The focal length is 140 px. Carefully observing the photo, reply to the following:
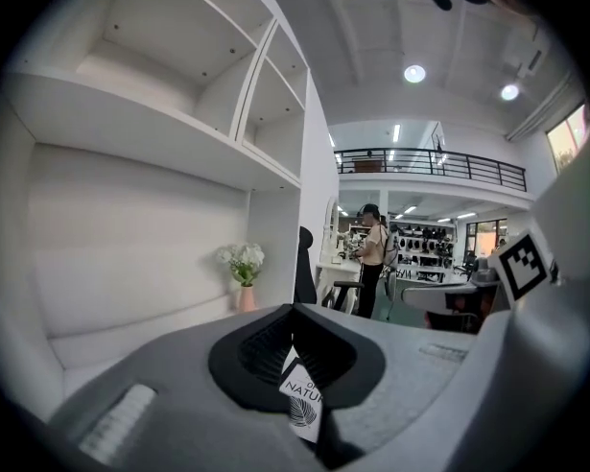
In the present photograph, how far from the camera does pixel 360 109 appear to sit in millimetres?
3545

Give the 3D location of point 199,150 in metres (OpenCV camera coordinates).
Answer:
(-0.188, -0.168, 0.227)

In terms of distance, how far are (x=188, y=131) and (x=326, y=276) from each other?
5.187 ft

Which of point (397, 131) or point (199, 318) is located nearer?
point (199, 318)

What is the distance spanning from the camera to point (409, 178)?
3.250 metres

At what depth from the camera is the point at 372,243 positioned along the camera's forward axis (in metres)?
1.539

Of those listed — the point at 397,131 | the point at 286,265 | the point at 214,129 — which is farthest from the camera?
the point at 397,131

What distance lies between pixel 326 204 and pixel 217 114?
1603 mm

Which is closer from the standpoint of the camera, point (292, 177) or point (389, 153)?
point (292, 177)

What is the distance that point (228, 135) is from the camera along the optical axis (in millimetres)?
213

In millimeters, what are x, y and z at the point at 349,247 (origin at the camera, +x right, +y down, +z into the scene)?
(807, 179, 2057)

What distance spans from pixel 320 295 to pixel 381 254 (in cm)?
84.1

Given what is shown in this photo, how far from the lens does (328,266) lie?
151.8cm

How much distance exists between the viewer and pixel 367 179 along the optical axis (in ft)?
12.547

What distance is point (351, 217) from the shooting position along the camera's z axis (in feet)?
16.748

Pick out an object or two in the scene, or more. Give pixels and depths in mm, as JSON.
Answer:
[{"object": "person", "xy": [373, 258], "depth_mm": 1554}]

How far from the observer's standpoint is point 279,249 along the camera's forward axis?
523mm

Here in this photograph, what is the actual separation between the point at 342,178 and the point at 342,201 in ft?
3.301
